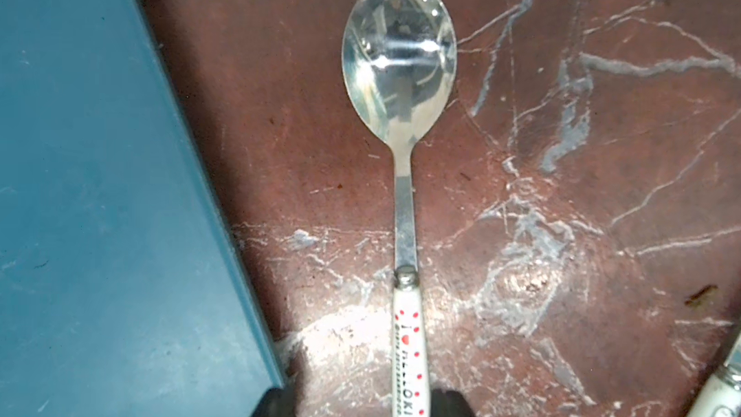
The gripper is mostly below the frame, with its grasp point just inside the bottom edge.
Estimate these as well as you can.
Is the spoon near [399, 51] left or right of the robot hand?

right

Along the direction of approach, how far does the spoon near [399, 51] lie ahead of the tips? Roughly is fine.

0.07 m forward.

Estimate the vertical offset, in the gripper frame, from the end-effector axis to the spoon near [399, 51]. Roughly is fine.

0.05 m up.

